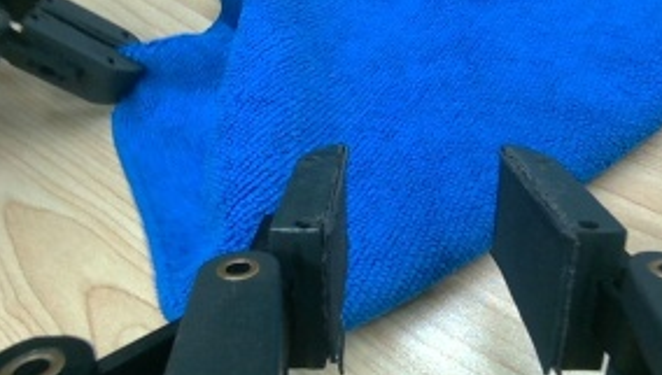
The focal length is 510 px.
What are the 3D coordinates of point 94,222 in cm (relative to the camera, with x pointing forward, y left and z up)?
(18.1, 8.0, -1.1)

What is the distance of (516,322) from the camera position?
13.2 cm

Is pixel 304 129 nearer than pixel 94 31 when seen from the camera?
Yes

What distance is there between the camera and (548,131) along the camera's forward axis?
6.19 inches

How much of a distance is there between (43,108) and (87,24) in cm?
4.3

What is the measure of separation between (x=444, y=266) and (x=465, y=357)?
0.02 metres

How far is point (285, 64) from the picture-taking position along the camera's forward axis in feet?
0.56

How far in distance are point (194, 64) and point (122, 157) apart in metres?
0.04

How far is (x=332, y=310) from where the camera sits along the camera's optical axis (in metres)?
0.08

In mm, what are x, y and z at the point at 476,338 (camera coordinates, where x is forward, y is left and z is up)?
(132, -38, -40)

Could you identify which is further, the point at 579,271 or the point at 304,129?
the point at 304,129

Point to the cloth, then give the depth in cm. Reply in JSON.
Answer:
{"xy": [411, 248], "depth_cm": 14.1}

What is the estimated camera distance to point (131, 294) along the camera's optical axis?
6.37 inches

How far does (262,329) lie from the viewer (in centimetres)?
5.9

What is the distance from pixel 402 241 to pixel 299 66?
70mm

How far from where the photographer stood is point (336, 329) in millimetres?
83

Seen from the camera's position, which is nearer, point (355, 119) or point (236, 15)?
point (355, 119)

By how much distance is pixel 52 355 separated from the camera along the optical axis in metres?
0.06
